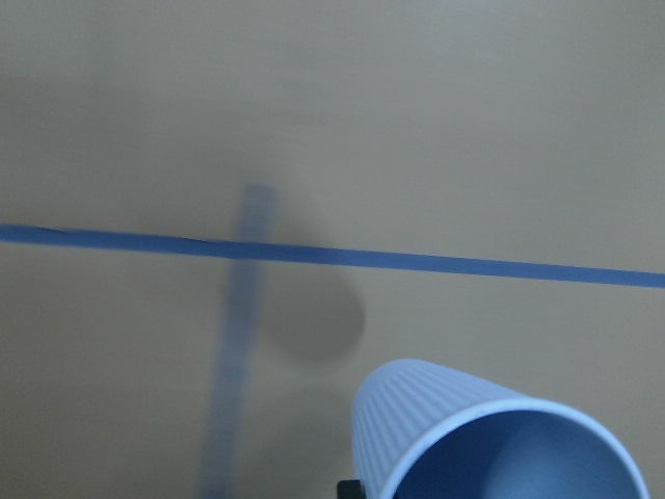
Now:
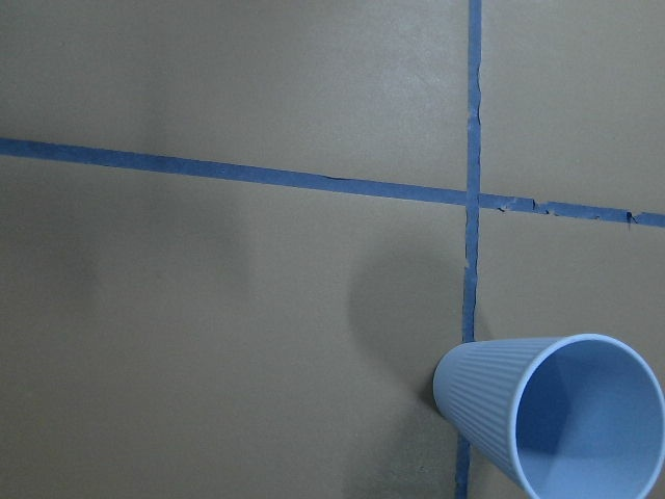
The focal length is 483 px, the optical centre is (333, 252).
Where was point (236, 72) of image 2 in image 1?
[629, 181]
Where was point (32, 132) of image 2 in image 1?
[462, 251]
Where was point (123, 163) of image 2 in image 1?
[534, 276]
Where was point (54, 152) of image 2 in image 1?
[479, 269]
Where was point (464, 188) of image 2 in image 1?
out of view
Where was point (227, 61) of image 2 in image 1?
[621, 171]
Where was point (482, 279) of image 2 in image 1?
out of view
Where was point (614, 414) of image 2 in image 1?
out of view
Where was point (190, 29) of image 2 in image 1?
[592, 140]
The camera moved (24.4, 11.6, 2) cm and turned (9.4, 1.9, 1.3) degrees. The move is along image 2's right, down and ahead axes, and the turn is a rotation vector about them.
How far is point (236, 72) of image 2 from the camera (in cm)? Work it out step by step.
Match in image 1: (629, 181)
Lens distortion: small
Corrected for the turn = (629, 181) rotated by (-9.4, -1.9, -1.3) degrees = (603, 255)
Shift in x = 603 - 236 = 367 px
Pixels from centre = 603 - 333 = 270 px
Depth = (focal length × move right - pixels from centre × move ahead) / shift = (483 × 24.4 - 270 × 2) / 367 = (11785.2 - 540) / 367 = 11245.2 / 367 = 30.6 cm
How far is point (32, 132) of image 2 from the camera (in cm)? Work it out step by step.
Match in image 1: (462, 251)
Lens distortion: small
Corrected for the turn = (462, 251) rotated by (-9.4, -1.9, -1.3) degrees = (447, 328)
Shift in x = 447 - 32 = 415 px
Pixels from centre = 447 - 333 = 114 px
Depth = (focal length × move right - pixels from centre × move ahead) / shift = (483 × 24.4 - 114 × 2) / 415 = (11785.2 - 228) / 415 = 11557.2 / 415 = 27.8 cm
